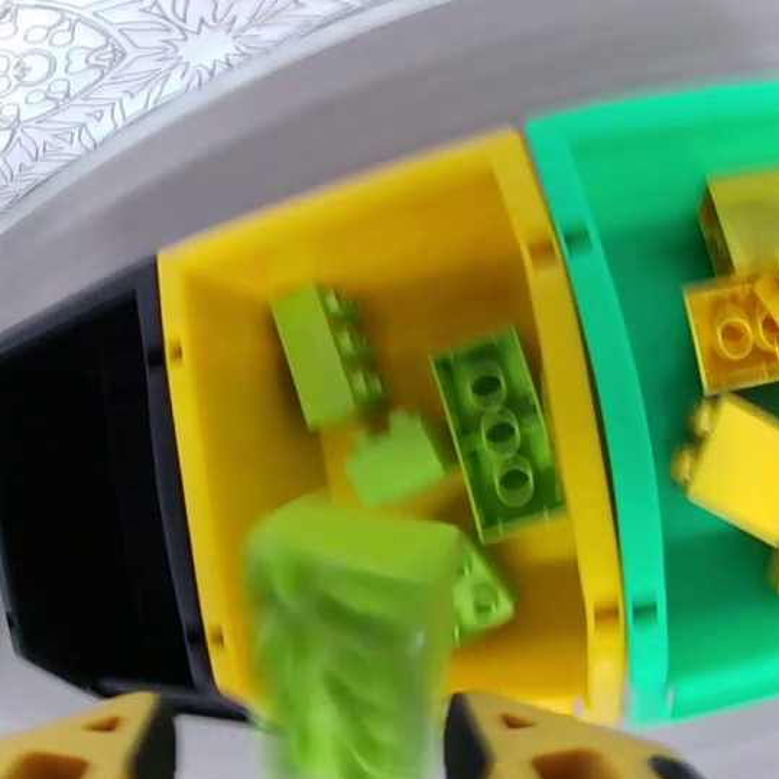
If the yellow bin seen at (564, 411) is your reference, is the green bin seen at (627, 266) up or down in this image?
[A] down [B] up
[B] up
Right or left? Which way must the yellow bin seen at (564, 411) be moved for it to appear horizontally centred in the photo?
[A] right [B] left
[B] left
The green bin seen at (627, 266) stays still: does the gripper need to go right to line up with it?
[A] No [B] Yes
[B] Yes
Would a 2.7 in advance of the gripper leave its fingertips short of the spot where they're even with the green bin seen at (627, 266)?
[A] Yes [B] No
[A] Yes
